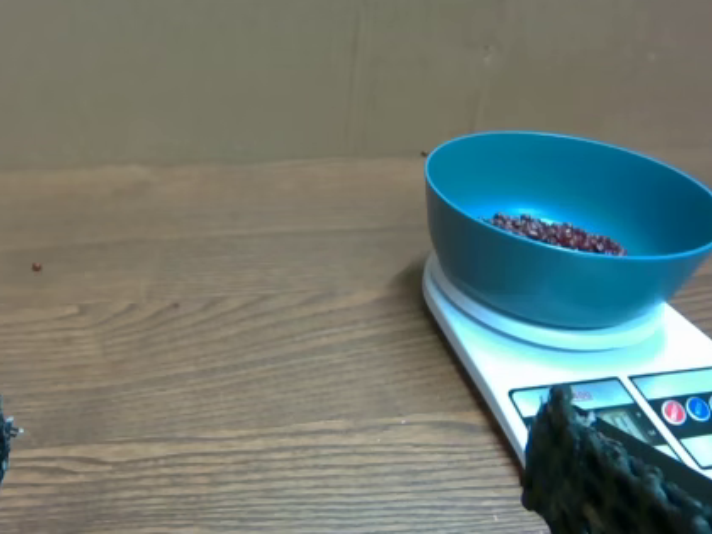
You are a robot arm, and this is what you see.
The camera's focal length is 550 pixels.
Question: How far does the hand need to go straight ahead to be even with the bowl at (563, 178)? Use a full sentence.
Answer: Along the tool axis, the bowl sits beyond the tool tip by 12.1 inches.

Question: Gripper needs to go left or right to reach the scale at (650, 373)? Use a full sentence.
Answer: With respect to the fingers, the scale is located on the right.

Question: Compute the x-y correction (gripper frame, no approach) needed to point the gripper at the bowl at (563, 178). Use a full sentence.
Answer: The sideways and vertical offset from the gripper's axis to the bowl at (563, 178) is 8.3 inches to the right and 2.8 inches down.

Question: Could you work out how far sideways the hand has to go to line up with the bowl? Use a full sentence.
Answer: For the fingers to line up with the bowl, the hand should shift 8.3 inches to the right.

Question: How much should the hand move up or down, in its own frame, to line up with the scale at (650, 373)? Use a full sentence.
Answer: The TCP, moving up or down in gripper coordinates to center on the scale at (650, 373), needs to go 5.3 inches down.

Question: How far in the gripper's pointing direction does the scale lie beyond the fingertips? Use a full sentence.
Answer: The forward offset of the scale from the gripper's fingertips along the gripper's pointing direction is 6.7 inches.

